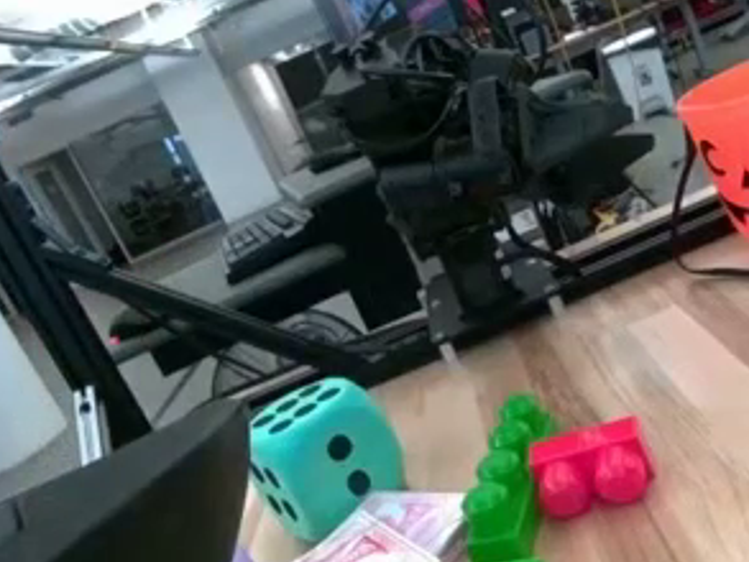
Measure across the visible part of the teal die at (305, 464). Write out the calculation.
Actual size ≈ 9.6 cm
Endpoints: (261, 494), (385, 413)
Size in the image = √((385 - 261)² + (494 - 413)²) = 148 px
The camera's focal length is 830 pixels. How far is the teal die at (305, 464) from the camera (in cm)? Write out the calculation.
Distance from the camera = focal length · actual size / size in the image = 830 · 9.6 / 148 = 53.8 cm
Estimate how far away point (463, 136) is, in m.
0.62
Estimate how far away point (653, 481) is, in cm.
44.8
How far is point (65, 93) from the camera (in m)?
4.96
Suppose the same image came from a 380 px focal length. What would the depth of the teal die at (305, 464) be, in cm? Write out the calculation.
Distance from the camera = focal length · actual size / size in the image = 380 · 9.6 / 148 = 24.6 cm
